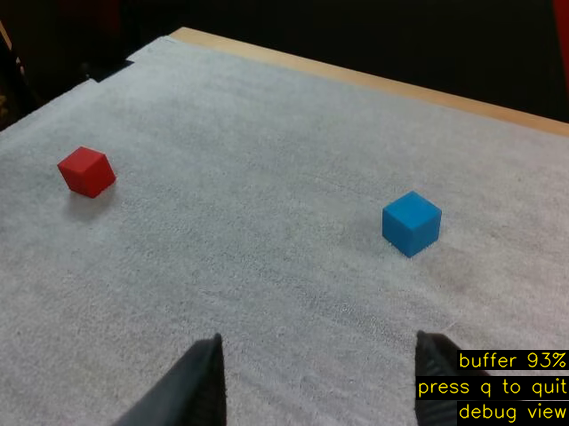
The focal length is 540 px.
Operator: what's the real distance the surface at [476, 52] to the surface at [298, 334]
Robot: 63.5 centimeters
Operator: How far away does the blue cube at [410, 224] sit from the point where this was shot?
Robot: 51.1 centimeters
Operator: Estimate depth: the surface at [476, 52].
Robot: 89.4 centimeters
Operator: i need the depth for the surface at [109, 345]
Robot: 48.5 centimeters
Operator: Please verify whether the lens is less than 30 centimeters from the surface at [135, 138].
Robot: no
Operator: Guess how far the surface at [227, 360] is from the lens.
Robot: 46.3 centimeters
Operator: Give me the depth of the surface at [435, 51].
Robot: 89.9 centimeters
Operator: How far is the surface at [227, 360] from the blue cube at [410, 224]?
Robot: 20.9 centimeters
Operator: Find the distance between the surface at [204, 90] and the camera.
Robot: 79.3 centimeters
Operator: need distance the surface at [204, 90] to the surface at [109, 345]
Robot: 43.3 centimeters
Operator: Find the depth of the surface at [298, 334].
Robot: 47.8 centimeters
